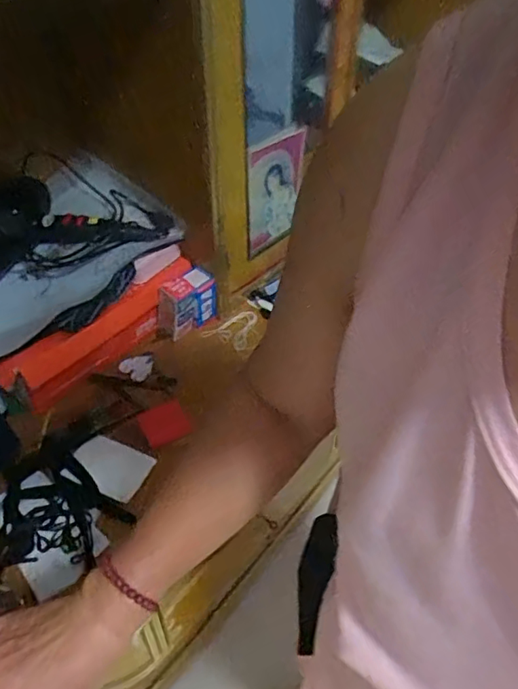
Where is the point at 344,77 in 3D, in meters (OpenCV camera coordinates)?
(0.131, -0.409, 0.807)

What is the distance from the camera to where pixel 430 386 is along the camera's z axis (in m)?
0.221

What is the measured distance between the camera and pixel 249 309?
95.5 cm

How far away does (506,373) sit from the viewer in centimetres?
20.0

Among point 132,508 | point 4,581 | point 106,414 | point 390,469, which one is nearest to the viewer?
point 390,469

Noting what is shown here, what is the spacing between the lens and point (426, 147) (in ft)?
0.646

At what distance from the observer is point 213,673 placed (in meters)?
1.157

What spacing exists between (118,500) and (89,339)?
0.237 meters

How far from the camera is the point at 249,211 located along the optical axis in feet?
2.761

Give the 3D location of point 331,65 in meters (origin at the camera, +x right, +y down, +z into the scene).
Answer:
(0.107, -0.413, 0.779)

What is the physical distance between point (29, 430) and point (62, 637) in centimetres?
42.9

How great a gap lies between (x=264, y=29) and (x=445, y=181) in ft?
1.867

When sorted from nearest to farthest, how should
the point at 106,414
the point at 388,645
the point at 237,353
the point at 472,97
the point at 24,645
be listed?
the point at 472,97
the point at 388,645
the point at 24,645
the point at 106,414
the point at 237,353

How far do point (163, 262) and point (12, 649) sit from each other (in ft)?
1.881

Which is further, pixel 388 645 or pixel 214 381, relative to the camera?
pixel 214 381

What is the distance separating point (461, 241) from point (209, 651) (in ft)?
3.988

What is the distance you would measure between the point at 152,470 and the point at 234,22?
55.5cm

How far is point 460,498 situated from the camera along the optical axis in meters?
0.228

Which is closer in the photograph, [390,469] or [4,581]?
[390,469]

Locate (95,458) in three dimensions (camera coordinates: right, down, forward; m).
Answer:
(-0.215, 0.149, 0.718)

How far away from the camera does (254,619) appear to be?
1193mm

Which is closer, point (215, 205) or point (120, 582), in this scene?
point (120, 582)

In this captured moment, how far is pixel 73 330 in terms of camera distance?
2.498ft
